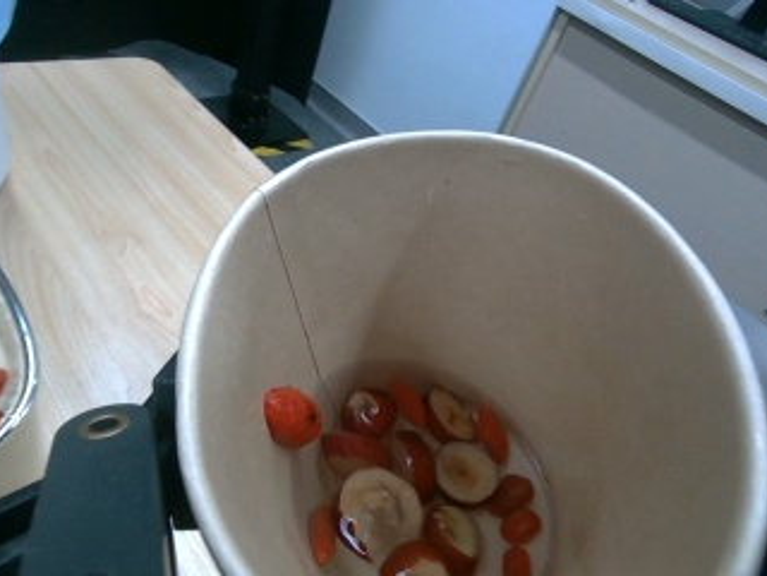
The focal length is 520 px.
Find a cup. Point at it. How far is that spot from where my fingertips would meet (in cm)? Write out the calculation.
Where the fingertips would meet: pixel (425, 318), depth ≈ 11.2 cm
Cup: pixel (502, 277), depth ≈ 11.6 cm
Ahead = object depth − fingertip depth = 11.6 − 11.2 = 0.4 cm
Right of the fingertips ≈ 1.7 cm
Down from the fingertips ≈ -0.9 cm
Distance = √(ahead² + right² + down²) = √(0.4² + 1.7² + (-0.9)²) = 2.0 cm
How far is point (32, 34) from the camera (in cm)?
139.3
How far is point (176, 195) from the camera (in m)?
0.485
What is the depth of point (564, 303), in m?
0.104
